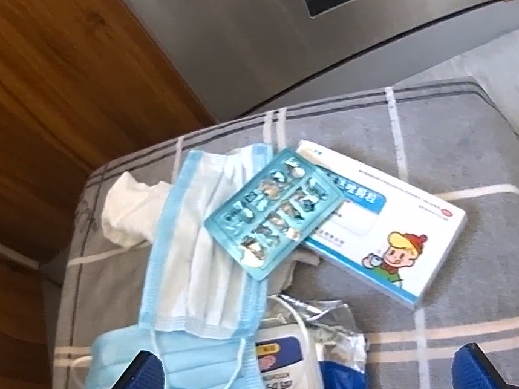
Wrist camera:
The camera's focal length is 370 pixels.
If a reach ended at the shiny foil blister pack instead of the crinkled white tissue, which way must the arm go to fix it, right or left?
left
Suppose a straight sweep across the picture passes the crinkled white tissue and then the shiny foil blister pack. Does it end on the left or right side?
right
